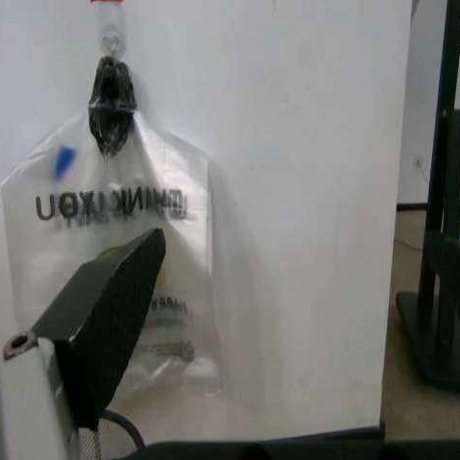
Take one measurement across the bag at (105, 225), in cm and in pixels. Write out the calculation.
Real size ~ 31.8 cm
Edges: (6, 231), (210, 220)
Apparent size = sqrt((210 - 6)**2 + (231 - 220)**2) = 204 px
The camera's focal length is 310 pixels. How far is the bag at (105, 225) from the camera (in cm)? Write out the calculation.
Distance from the camera = focal length * real size / apparent size = 310 * 31.8 / 204 = 48.3 cm
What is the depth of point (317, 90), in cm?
53.2
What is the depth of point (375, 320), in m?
0.60
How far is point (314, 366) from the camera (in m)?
0.60
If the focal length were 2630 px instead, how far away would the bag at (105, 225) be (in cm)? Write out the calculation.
Distance from the camera = focal length * real size / apparent size = 2630 * 31.8 / 204 = 410.0 cm
